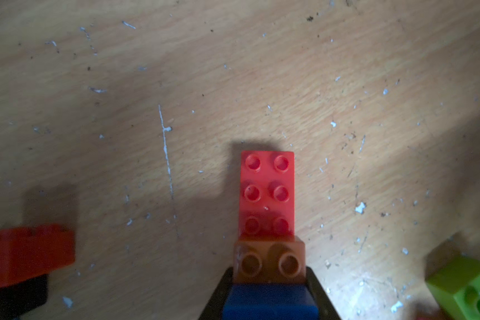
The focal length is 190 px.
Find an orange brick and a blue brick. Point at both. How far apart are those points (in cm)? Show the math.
Orange brick: pixel (269, 260), depth ≈ 7.9 cm
Blue brick: pixel (263, 308), depth ≈ 6.1 cm
Gap across the image ≈ 0.7 cm
Depth gap = 7.9 − 6.1 = 1.8 cm
Straight-line distance = √(gap across the image² + depth gap²) = √(0.7² + 1.8²) = 1.9 cm
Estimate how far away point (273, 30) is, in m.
0.135
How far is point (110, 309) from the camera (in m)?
0.110
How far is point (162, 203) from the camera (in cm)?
11.8
